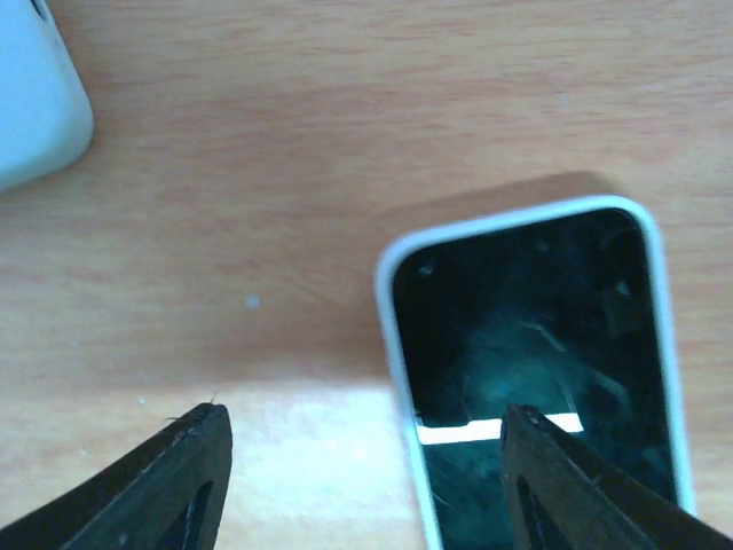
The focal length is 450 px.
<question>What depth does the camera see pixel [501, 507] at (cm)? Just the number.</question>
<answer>12.7</answer>
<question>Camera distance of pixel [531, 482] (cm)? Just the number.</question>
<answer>8.6</answer>
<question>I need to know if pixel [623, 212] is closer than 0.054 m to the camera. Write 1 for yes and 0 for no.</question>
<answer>0</answer>
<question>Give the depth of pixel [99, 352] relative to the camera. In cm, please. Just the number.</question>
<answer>12.7</answer>
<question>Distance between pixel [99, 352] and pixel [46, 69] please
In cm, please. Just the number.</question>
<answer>7.4</answer>
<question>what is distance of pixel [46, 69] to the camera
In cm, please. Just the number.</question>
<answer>10.6</answer>
